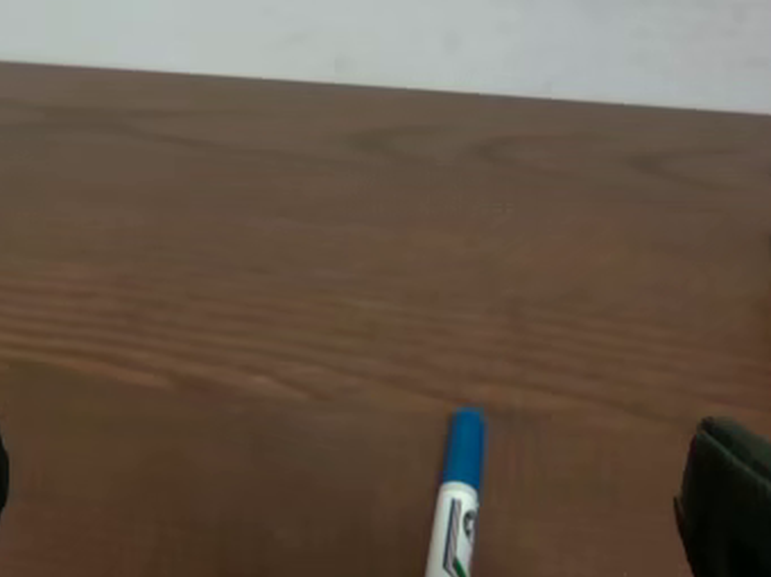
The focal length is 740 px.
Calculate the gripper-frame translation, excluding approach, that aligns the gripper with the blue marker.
Shift 43 mm to the right and 146 mm down.

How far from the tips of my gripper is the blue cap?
Estimated at 226 mm.

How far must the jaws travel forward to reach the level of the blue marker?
120 mm more.

